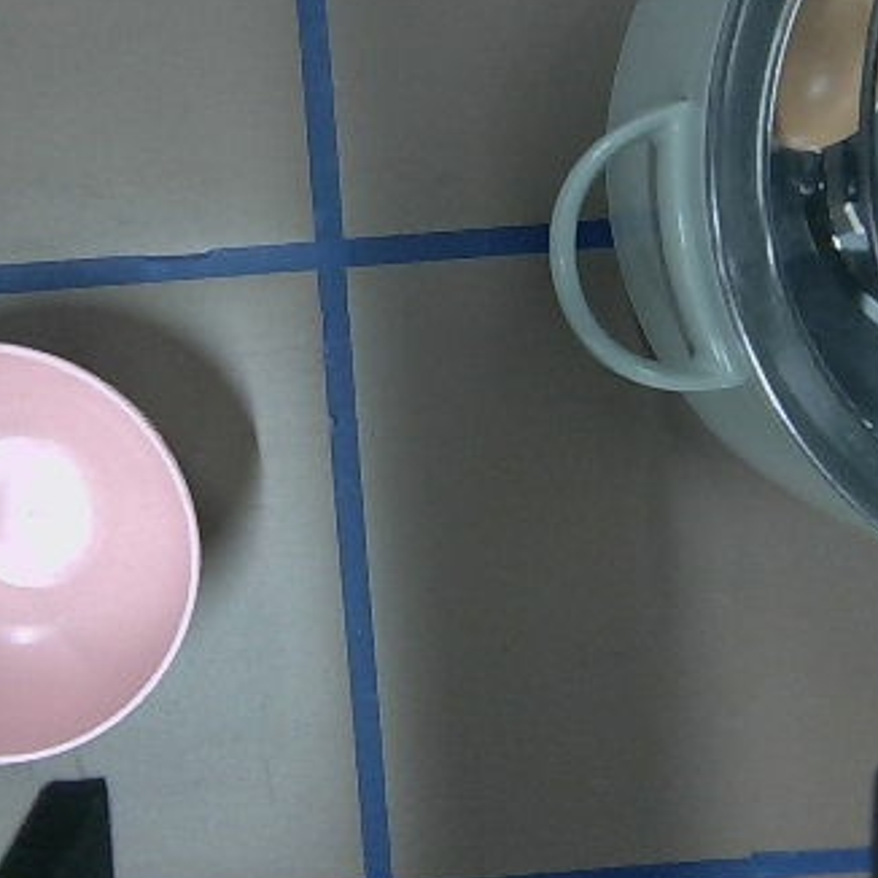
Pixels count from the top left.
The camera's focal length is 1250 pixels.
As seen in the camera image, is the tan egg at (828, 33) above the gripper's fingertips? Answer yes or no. yes
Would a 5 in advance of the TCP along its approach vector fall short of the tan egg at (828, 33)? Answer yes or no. yes
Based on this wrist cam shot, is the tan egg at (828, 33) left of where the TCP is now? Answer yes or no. no
